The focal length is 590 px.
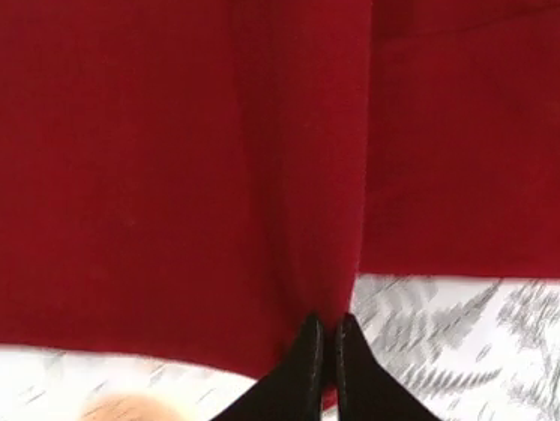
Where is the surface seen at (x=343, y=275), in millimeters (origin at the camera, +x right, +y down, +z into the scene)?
(18, 19, 169)

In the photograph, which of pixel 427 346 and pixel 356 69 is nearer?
pixel 356 69

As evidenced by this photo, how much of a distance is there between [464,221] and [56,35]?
0.145 metres

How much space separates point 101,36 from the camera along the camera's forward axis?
0.193 m

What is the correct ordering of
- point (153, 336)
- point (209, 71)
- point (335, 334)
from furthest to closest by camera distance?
point (153, 336) > point (209, 71) > point (335, 334)

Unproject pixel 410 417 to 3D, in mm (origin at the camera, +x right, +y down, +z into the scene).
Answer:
(19, 30, 81)

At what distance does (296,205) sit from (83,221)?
7.7 cm

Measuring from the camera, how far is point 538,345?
0.221 metres

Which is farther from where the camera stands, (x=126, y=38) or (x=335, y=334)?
(x=126, y=38)

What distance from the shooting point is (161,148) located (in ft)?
0.660

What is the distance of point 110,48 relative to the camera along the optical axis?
194mm

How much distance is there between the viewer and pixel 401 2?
0.186 metres

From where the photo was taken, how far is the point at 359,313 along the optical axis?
0.221m

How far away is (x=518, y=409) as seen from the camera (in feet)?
0.754

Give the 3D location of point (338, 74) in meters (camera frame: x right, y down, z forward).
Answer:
(0.017, -0.039, 0.174)

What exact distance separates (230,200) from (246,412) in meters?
0.121

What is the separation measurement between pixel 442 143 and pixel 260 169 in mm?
61

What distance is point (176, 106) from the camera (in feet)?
0.647

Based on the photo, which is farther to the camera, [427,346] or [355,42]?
[427,346]

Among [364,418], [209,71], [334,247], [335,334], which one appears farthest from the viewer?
[209,71]

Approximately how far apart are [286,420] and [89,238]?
14.6cm

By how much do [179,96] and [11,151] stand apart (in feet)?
0.194

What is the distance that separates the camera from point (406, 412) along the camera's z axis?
83mm
